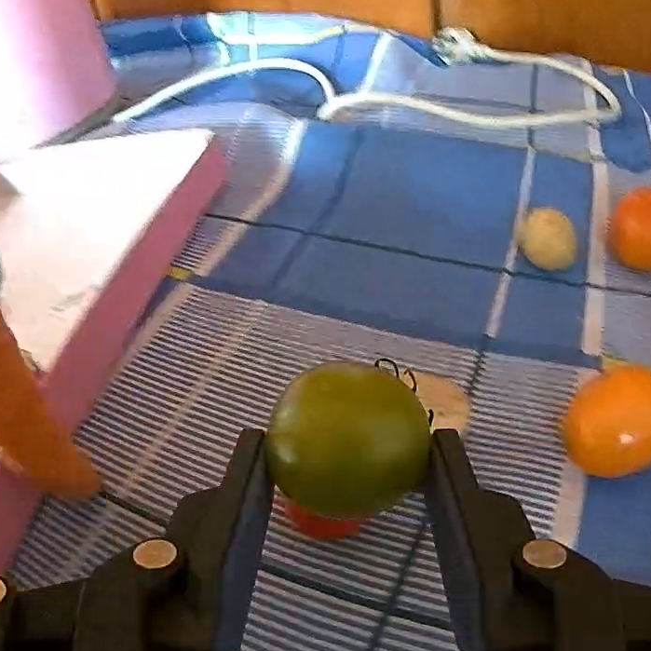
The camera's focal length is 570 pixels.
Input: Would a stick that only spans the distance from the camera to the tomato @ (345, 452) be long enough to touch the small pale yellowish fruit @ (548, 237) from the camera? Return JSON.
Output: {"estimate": "no"}
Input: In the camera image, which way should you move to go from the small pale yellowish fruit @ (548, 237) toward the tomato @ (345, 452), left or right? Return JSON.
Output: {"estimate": "left"}
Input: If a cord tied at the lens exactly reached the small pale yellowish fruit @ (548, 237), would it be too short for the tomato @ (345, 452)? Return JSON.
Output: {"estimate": "no"}
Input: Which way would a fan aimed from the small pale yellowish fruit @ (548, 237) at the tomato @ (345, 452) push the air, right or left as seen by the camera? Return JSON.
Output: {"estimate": "left"}
